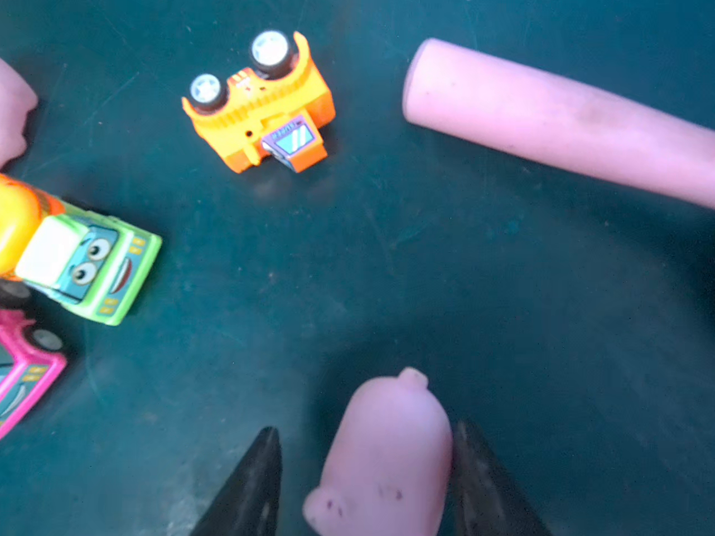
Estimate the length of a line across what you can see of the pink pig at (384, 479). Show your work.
Actual size ≈ 3.0 cm
Edge pixels: (321, 476), (447, 482)
Size in pixels = √((447 - 321)² + (482 - 476)²) = 126 px
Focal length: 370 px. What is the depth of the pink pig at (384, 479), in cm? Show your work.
Depth = focal length · actual size / size in pixels = 370 · 3.0 / 126 = 8.8 cm
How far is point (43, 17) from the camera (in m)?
0.17
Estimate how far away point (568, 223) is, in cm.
12.4
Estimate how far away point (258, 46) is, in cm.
11.7
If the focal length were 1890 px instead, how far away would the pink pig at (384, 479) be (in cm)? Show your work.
Depth = focal length · actual size / size in pixels = 1890 · 3.0 / 126 = 45.0 cm
